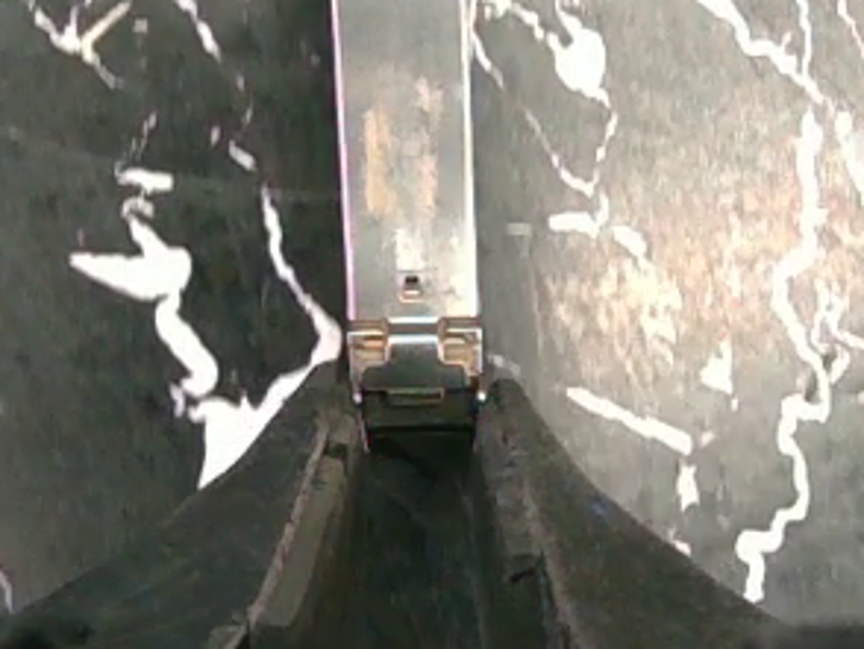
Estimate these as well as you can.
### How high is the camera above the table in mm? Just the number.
149

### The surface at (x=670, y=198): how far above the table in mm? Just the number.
0

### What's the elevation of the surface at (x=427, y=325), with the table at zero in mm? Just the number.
16

